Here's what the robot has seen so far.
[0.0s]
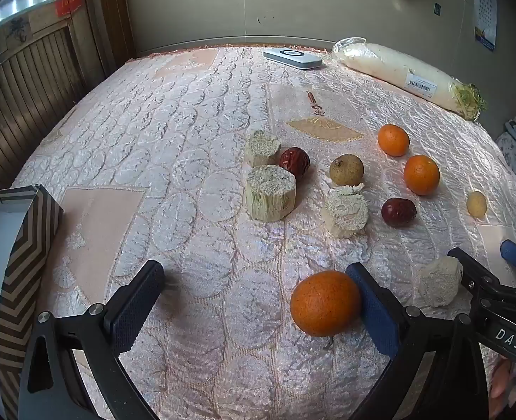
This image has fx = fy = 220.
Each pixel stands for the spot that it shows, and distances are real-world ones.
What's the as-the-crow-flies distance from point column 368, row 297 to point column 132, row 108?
approximately 31.2 centimeters
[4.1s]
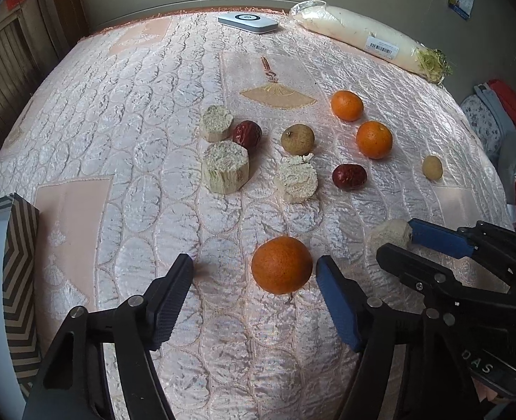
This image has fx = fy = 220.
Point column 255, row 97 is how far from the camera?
approximately 19.0 centimeters
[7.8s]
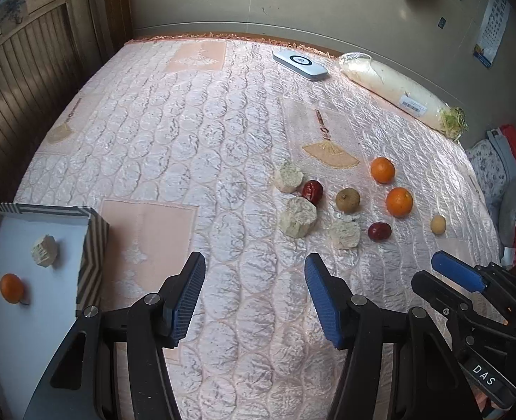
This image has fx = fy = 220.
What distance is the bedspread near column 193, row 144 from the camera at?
approximately 22.3 centimeters
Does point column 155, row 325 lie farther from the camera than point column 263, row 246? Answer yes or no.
no
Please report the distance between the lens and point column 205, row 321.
approximately 15.1 centimeters
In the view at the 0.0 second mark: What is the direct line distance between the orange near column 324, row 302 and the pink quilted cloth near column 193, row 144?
approximately 15.7 centimeters
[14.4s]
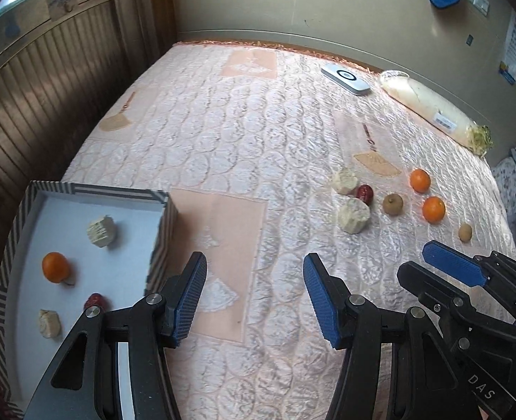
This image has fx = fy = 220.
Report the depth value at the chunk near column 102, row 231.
approximately 16.0 centimeters
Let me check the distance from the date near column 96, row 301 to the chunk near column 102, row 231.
approximately 6.5 centimeters
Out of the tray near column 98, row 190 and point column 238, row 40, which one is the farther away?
point column 238, row 40
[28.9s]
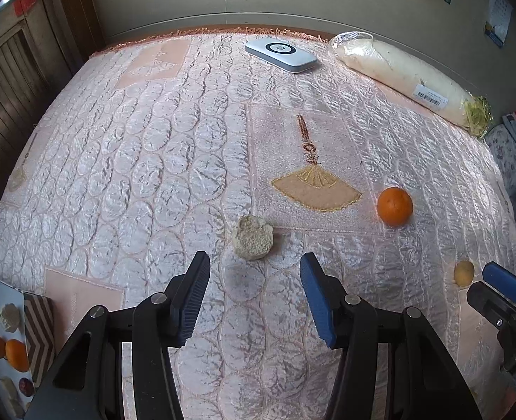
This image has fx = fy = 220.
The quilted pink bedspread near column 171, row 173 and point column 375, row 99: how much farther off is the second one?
approximately 6.5 centimeters
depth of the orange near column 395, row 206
approximately 14.5 centimeters
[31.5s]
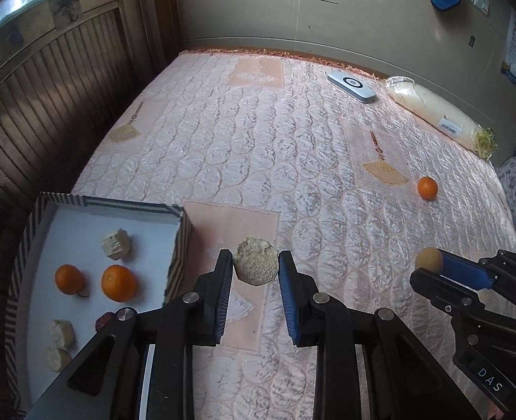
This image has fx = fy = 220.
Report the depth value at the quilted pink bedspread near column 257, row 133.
approximately 27.8 centimeters
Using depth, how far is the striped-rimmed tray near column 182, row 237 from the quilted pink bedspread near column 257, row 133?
approximately 17.1 centimeters
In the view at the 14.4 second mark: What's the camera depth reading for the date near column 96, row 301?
approximately 14.0 centimeters
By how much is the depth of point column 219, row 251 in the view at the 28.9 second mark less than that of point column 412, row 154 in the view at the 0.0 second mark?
3.3 centimeters
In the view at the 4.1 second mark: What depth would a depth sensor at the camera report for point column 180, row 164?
approximately 15.3 centimeters
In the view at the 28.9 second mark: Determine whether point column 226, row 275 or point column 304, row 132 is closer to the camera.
point column 226, row 275
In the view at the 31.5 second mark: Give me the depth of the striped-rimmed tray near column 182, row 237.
approximately 17.9 centimeters
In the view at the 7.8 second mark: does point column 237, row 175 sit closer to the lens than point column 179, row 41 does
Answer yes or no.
yes
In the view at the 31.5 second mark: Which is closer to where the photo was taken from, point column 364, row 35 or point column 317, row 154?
point column 317, row 154
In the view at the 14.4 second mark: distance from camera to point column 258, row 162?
approximately 24.0 centimeters
